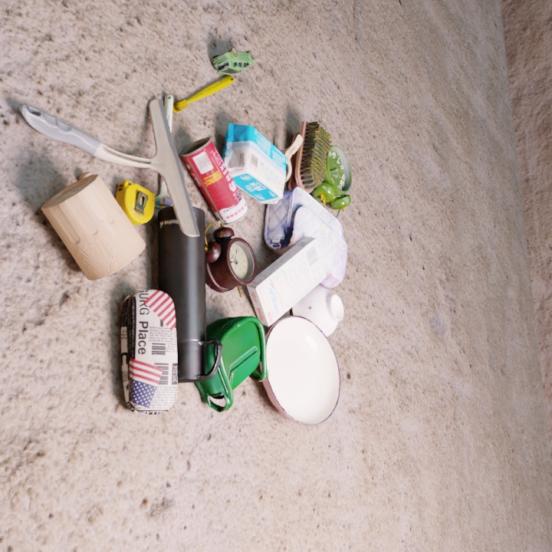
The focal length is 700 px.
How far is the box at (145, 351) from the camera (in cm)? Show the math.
Edges: (146, 290), (151, 413)
Physical size across the line of sight ≈ 16.0 cm
Apparent size = √((151 - 146)² + (413 - 290)²) = 123 px
Depth = focal length · physical size / apparent size = 700 · 16.0 / 123 = 91.1 cm
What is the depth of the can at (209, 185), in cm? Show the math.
Edges: (193, 143), (237, 221)
Physical size across the line of sight ≈ 14.1 cm
Apparent size = √((237 - 193)² + (221 - 143)²) = 90 px
Depth = focal length · physical size / apparent size = 700 · 14.1 / 90 = 109.7 cm
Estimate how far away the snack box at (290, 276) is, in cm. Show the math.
Edges: (253, 308), (321, 253)
Physical size across the line of sight ≈ 14.9 cm
Apparent size = √((321 - 253)² + (308 - 253)²) = 87 px
Depth = focal length · physical size / apparent size = 700 · 14.9 / 87 = 119.9 cm
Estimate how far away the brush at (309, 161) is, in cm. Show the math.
Edges: (316, 121), (303, 188)
Physical size across the line of sight ≈ 13.3 cm
Apparent size = √((316 - 303)² + (188 - 121)²) = 68 px
Depth = focal length · physical size / apparent size = 700 · 13.3 / 68 = 136.9 cm
